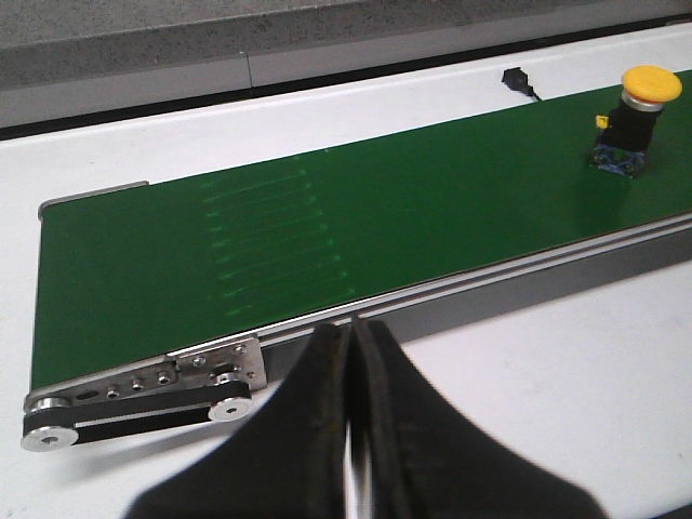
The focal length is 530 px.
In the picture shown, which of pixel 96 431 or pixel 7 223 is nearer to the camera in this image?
pixel 96 431

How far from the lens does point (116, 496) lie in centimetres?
32.6

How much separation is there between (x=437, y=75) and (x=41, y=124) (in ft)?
1.41

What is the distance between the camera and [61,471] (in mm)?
336

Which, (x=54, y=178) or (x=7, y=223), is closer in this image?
(x=7, y=223)

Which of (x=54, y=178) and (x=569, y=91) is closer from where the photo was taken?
(x=54, y=178)

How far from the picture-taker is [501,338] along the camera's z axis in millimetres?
393

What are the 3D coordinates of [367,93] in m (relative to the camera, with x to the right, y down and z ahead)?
(0.022, -0.159, 0.593)

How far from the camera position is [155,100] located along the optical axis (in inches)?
22.39

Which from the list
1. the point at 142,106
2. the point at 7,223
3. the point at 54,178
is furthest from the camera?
the point at 142,106

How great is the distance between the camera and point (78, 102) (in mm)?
545

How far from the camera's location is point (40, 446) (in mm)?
291

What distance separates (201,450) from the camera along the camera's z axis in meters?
0.34

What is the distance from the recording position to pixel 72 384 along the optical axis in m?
0.30

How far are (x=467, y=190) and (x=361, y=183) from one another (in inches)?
3.15

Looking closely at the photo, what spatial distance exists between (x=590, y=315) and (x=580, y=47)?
39.4cm

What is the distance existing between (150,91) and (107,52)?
0.192 feet

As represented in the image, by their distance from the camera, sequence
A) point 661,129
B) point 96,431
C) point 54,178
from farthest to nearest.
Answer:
point 54,178, point 661,129, point 96,431

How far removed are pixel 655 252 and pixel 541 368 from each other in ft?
0.51

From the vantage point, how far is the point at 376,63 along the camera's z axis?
61.5cm

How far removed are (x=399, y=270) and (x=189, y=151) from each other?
0.930 feet

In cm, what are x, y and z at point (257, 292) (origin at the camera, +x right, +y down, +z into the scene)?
(-5.7, 3.7, 34.2)

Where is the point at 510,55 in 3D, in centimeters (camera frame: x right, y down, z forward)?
(19.7, -21.6, 64.0)
